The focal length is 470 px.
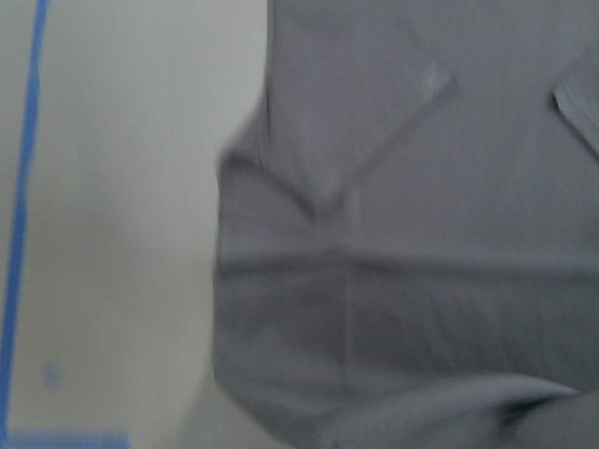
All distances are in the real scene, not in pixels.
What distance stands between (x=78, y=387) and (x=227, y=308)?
12.2cm

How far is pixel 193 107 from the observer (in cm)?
37.3

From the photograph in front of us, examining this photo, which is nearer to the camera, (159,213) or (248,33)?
(159,213)

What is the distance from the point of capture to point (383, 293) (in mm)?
378

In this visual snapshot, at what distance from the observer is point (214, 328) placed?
1.172 ft

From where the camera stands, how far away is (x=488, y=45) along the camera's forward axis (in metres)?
0.413

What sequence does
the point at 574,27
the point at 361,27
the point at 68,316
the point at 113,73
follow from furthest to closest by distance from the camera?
the point at 574,27, the point at 361,27, the point at 113,73, the point at 68,316

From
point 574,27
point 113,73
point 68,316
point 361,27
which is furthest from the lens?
point 574,27

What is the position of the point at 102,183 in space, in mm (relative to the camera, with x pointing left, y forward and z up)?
(151, 357, 31)

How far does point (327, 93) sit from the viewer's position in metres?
0.389

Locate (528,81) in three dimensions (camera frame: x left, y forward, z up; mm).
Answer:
(-202, 415, 126)

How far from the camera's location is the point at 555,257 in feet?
1.309

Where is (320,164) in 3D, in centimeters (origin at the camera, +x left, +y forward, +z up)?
(-1.7, 38.2, 4.9)

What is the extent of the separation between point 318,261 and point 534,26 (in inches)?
11.34

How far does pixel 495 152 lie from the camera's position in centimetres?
40.3

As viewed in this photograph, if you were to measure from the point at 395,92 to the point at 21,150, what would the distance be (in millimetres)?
300

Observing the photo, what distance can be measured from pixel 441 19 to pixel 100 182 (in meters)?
0.317

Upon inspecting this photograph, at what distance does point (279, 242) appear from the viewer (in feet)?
1.217

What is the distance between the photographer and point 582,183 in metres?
0.411

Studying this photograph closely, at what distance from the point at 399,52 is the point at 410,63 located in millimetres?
13

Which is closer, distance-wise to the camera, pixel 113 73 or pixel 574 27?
pixel 113 73

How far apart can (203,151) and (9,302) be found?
0.594 feet
